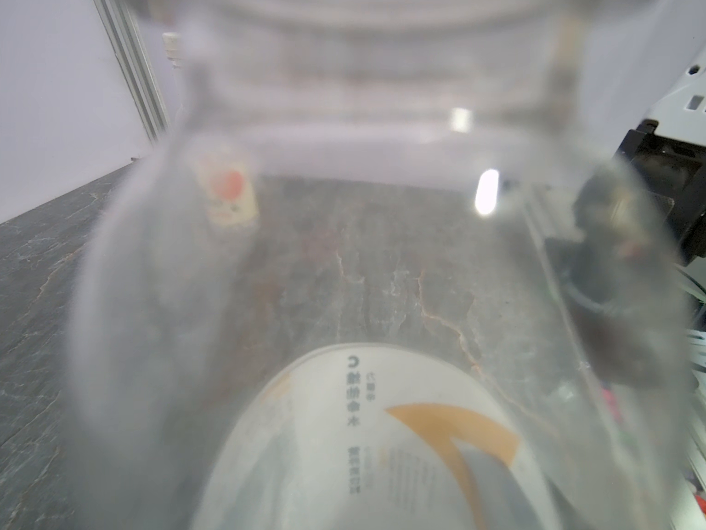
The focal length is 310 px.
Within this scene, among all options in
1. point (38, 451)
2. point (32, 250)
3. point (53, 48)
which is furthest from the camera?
point (53, 48)

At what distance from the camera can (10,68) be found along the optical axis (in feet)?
1.550

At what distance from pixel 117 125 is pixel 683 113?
0.811m

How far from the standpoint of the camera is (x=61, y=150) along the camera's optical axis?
541 millimetres

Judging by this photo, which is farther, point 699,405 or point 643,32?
point 643,32

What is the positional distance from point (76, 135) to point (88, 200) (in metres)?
0.151

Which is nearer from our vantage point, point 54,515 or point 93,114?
point 54,515

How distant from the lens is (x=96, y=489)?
19.3cm

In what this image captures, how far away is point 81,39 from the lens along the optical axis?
55.2cm

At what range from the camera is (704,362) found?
24.5 cm

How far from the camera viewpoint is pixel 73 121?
55.2 centimetres

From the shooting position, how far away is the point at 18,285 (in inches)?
13.72

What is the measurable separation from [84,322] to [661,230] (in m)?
0.432

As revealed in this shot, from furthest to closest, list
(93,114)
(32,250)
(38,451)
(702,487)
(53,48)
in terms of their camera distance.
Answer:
(93,114) → (53,48) → (32,250) → (38,451) → (702,487)

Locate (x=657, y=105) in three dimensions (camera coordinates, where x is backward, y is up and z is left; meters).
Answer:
(-0.196, 0.102, -0.207)

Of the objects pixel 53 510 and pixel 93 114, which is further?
pixel 93 114

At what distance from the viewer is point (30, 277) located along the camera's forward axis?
1.176ft

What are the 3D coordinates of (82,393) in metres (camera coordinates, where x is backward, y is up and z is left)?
(-0.226, -0.083, 0.185)

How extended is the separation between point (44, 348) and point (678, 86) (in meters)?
0.520

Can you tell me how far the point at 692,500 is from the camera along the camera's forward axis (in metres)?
0.181

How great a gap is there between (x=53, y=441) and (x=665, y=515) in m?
0.393

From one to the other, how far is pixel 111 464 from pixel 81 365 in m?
0.086

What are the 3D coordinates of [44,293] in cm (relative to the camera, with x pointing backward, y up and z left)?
(-33.8, -2.7, 31.3)
